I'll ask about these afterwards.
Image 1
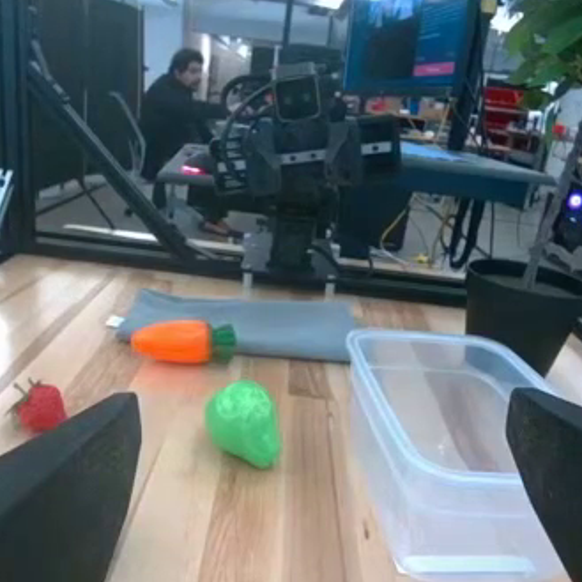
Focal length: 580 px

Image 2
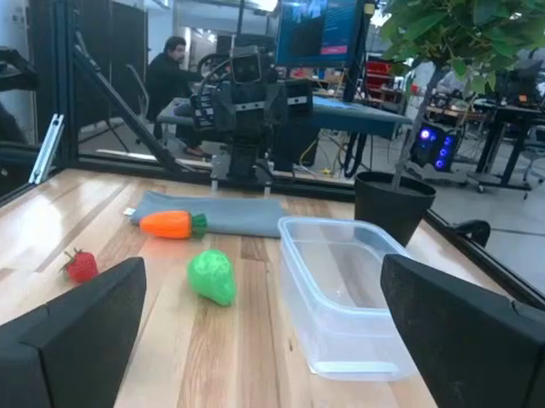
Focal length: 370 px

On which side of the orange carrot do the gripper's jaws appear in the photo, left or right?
Right
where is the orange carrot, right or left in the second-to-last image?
Left
